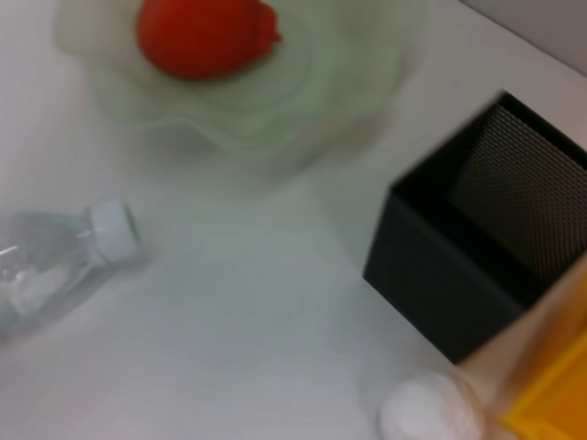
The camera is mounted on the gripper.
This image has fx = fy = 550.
the point at (570,148) depth estimate: 9.0in
depth at the point at (30,237): 11.3in
camera-to-point at (100,231) distance: 11.1in
the point at (359,96) distance from lens: 14.2in
the point at (100,231) → the point at (359,96) length: 7.1in
d(the point at (104,114), the point at (570,148)): 11.0in
camera depth of the point at (119,155): 13.9in
